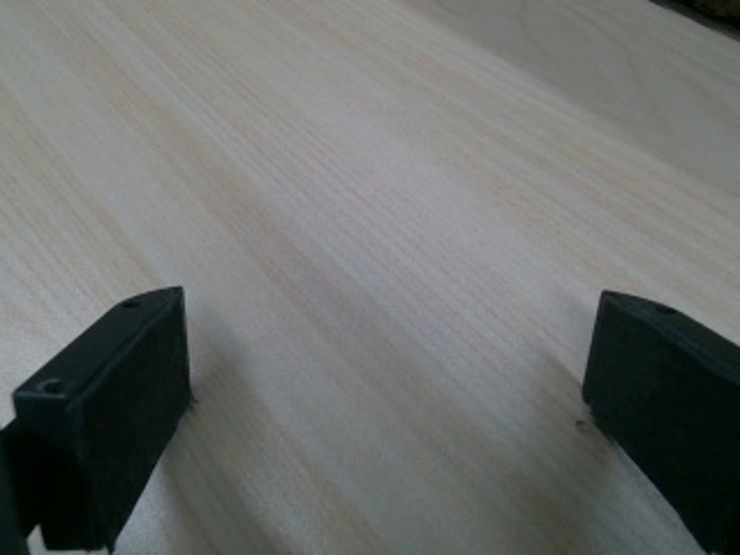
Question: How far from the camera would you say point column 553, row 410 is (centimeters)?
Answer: It's about 10.3 centimeters away.

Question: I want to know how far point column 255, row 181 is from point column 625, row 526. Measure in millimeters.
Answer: Somewhere around 108 millimeters.

